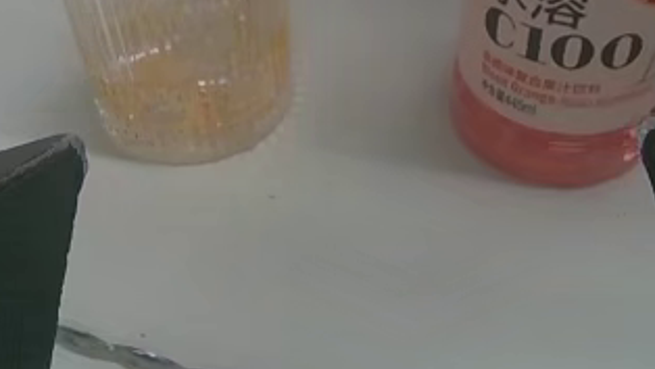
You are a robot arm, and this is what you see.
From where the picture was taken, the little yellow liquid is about 25 centimetres away.
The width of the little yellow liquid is 6 centimetres.
